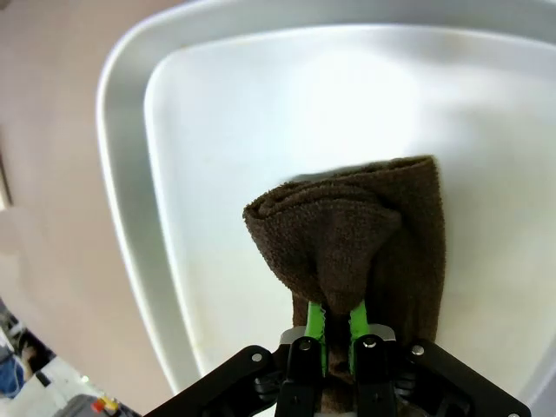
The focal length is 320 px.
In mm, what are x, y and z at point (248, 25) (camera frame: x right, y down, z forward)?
(-11, -83, 119)

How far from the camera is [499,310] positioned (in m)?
0.13

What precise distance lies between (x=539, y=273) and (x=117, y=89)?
235 mm

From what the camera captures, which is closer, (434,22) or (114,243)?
(434,22)

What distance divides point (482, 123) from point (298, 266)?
9.7cm

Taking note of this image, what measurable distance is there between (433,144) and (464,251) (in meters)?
0.05

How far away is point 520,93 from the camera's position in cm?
9.2

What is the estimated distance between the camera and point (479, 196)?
0.12m

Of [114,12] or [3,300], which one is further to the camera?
[3,300]

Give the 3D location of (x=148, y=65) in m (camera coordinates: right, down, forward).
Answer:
(-0.067, -0.081, 0.146)

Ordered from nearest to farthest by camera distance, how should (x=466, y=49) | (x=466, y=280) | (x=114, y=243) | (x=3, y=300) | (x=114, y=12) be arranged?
(x=466, y=49) < (x=466, y=280) < (x=114, y=12) < (x=114, y=243) < (x=3, y=300)

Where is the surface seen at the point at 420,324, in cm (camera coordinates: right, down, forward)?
(7.1, 5.1, 13.5)

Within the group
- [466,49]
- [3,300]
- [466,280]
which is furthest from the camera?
[3,300]

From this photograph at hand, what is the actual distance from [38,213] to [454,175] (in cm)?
36.7

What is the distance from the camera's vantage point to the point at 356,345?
3.84 inches

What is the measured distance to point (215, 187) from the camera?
6.59 inches

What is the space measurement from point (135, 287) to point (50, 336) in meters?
0.44

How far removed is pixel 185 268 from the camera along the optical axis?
202 millimetres

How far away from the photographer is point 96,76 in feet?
0.57

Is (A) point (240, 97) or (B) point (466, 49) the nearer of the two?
(B) point (466, 49)

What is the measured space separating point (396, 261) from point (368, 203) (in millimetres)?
30

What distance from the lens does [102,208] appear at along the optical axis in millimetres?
218

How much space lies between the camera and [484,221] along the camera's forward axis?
118 mm
